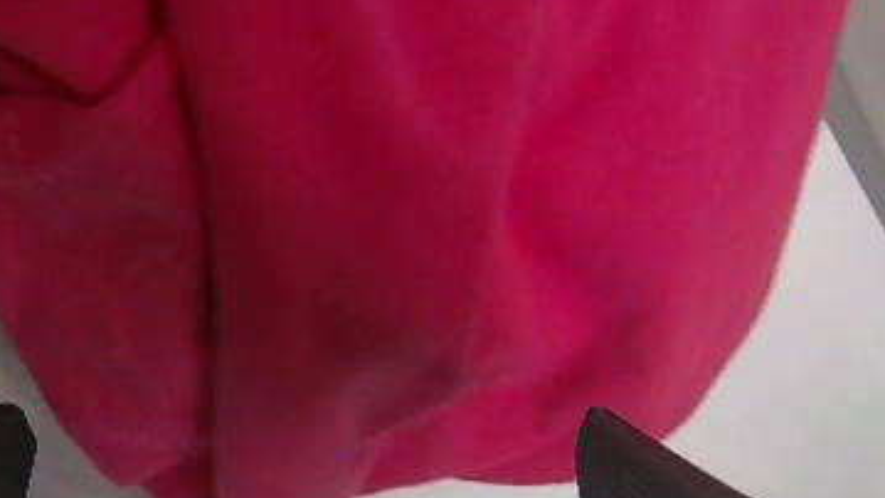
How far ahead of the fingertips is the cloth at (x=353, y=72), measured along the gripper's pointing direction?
0.008 meters

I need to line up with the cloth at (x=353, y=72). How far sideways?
Right 0.008 meters

